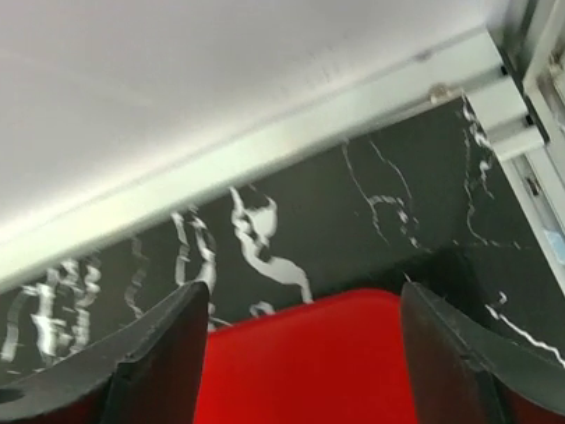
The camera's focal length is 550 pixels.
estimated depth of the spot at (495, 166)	25.2cm
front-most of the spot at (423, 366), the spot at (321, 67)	the spot at (423, 366)
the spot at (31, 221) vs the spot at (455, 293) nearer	the spot at (455, 293)
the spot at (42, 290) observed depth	30.0cm
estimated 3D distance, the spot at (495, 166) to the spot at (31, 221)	24.4cm
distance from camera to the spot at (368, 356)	18.1cm
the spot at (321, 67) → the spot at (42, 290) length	19.0cm
